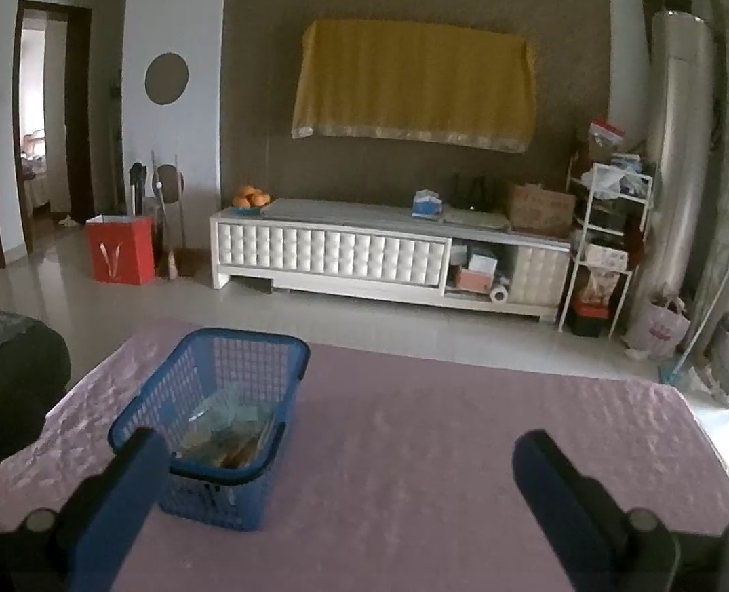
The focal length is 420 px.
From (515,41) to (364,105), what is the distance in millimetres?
798

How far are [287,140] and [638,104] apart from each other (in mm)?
1820

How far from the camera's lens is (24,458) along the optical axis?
397mm

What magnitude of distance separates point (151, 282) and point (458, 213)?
1560 mm

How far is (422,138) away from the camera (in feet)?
5.99

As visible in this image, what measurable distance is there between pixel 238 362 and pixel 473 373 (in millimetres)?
396

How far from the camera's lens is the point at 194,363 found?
20.82 inches

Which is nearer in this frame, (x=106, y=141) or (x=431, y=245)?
(x=431, y=245)

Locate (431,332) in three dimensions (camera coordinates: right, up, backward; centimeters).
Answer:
(27.8, -15.0, -170.5)

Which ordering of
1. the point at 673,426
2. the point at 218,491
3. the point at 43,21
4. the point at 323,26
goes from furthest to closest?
the point at 43,21 → the point at 323,26 → the point at 673,426 → the point at 218,491

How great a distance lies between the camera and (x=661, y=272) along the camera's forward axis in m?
1.57

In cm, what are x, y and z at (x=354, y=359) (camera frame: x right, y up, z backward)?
(-1.7, -11.0, -72.0)

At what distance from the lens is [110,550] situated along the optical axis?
6.7 centimetres

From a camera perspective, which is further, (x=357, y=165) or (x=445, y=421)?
(x=357, y=165)

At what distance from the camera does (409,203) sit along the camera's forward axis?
199.7cm

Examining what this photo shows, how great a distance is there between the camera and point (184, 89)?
1.86 meters

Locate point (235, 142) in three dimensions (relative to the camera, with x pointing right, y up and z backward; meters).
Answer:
(-0.658, 0.807, -1.987)

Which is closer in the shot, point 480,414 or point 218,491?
point 218,491

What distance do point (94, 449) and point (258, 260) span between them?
58.01 inches

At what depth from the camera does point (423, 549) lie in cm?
38.3

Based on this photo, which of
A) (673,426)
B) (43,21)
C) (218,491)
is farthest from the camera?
(43,21)

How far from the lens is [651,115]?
1528 mm

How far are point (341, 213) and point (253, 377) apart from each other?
1.41 meters
